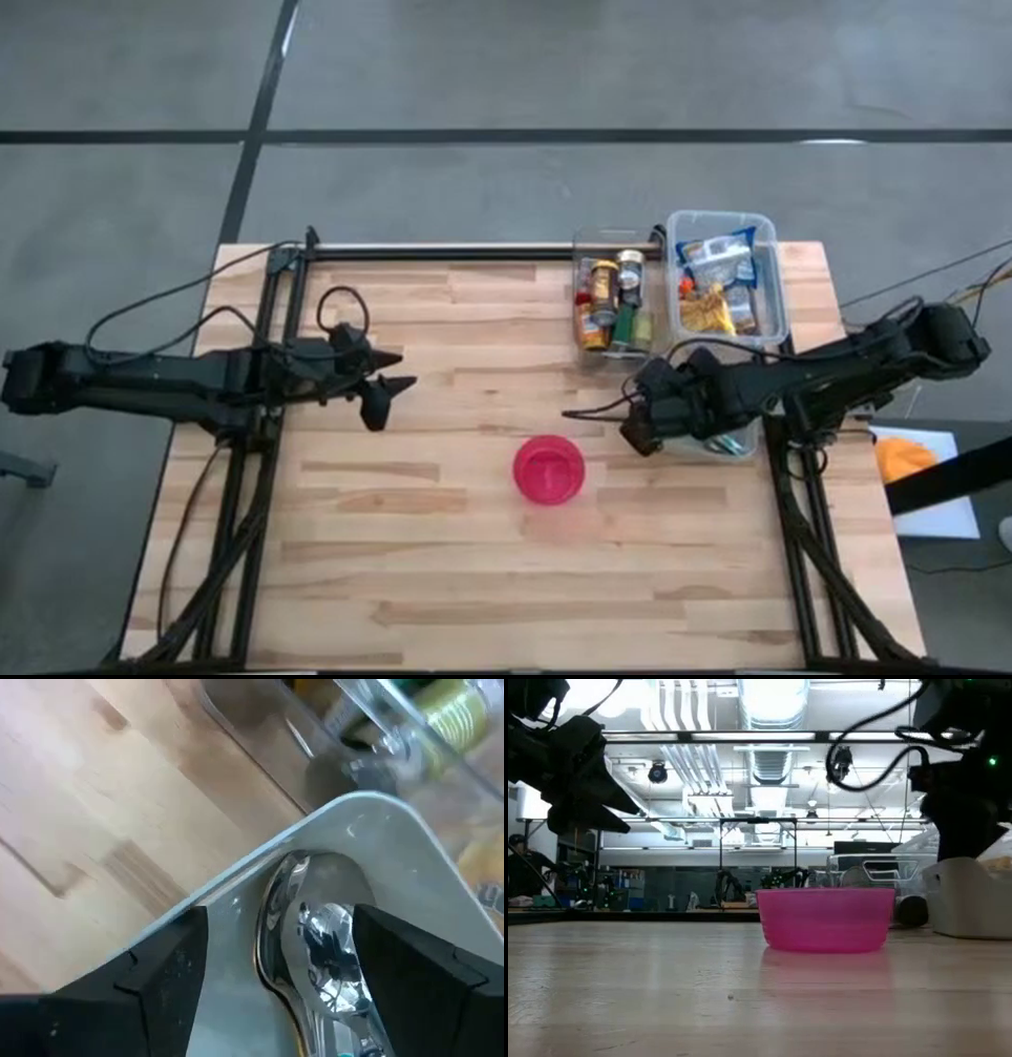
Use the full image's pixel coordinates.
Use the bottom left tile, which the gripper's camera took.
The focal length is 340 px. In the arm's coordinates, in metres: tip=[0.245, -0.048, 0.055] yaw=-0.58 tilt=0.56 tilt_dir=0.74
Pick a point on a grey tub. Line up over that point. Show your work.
Grey tub: at (363, 804)
Spot straight below the gripper: (273, 924)
Error right in the picture ~ 0.023 m
Error up in the picture ~ 0.038 m
Picture right, in the arm's axes = (cos(yaw), sin(yaw)) = (cos(-0.58), sin(-0.58)) = (0.836, -0.548)
Picture up, in the arm's axes = (-sin(yaw), cos(yaw)) = (0.548, 0.836)
Move = error right * picture right + error up * picture up = 0.023 * (0.836, -0.548) + 0.038 * (0.548, 0.836) = (0.040, 0.019) m
New position = tip + move = (0.245, -0.048) + (0.040, 0.019) = (0.285, -0.029) m
Length of the move = sqrt(0.040**2 + 0.019**2) = 0.044 m
Lined up already (within 0.02 m)? 0.044 >= 0.02, so no
